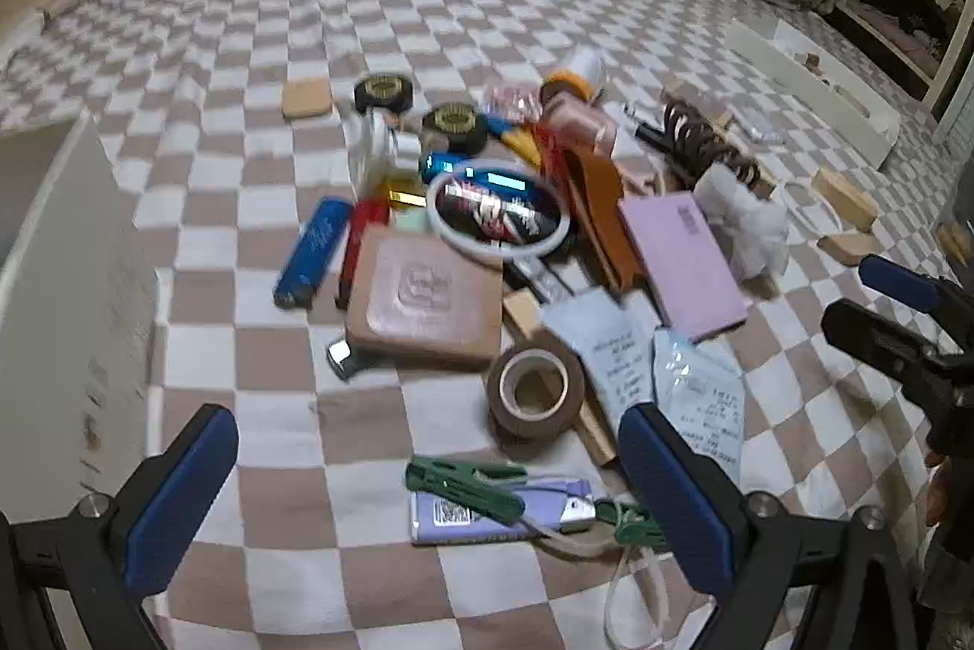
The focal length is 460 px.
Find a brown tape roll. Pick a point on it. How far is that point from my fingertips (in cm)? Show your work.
Where the fingertips would meet: pixel (422, 396), depth ≈ 13.1 cm
Brown tape roll: pixel (541, 352), depth ≈ 18.8 cm
Ahead = object depth - fingertip depth = 18.8 - 13.1 = 5.7 cm
Right of the fingertips ≈ 5.0 cm
Down from the fingertips ≈ -0.3 cm
Straight-line distance = sqrt(ahead^2 + right^2 + down^2) = sqrt(5.7^2 + 5.0^2 + (-0.3)^2) = 7.6 cm
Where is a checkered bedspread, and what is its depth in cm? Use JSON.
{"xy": [302, 614], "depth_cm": 14.0}
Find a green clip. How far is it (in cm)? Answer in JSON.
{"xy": [463, 483], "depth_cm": 16.8}
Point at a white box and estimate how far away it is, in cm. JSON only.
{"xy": [776, 61], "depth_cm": 45.6}
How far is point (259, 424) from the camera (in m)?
0.19
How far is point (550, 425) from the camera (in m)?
0.17
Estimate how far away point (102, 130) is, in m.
0.32
